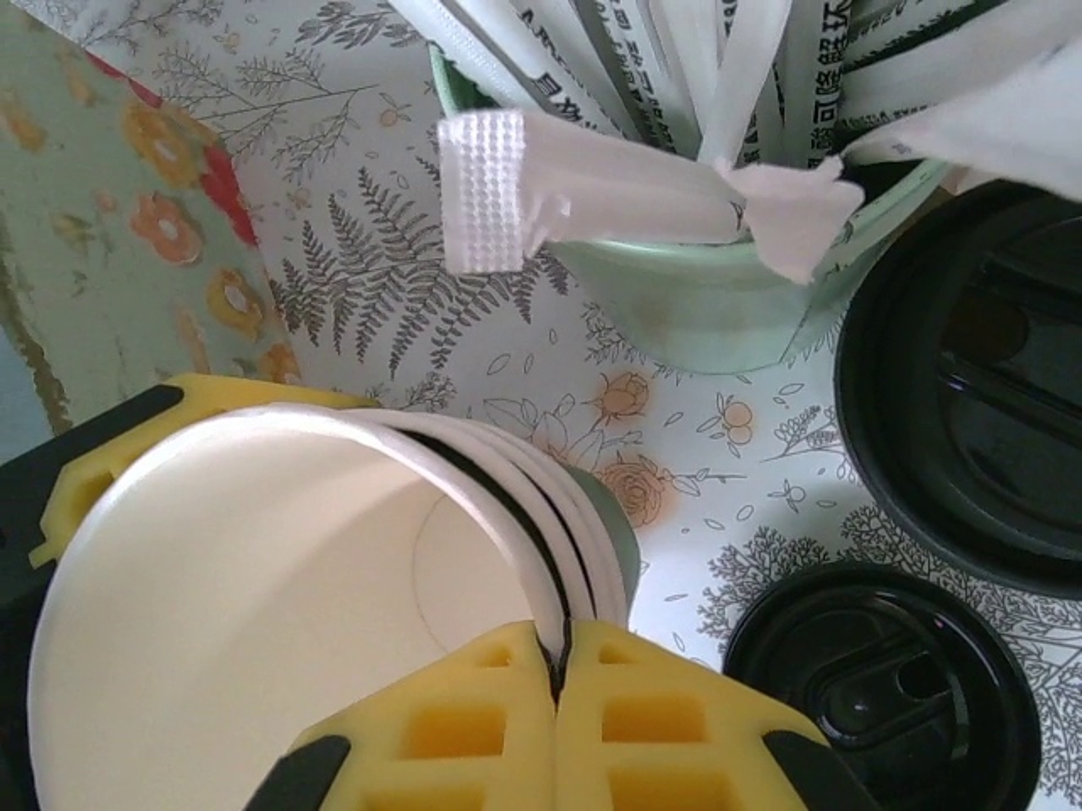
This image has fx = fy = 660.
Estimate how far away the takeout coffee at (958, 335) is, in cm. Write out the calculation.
Real span ≈ 7.6 cm
Edges: (958, 201), (958, 563)
Span in the image = 563 − 201 = 362 px
Depth = focal length × real span ÷ span in the image = 660 × 7.6 ÷ 362 = 13.9 cm
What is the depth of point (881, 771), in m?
0.215
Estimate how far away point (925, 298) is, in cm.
12.8
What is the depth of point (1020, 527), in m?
0.123
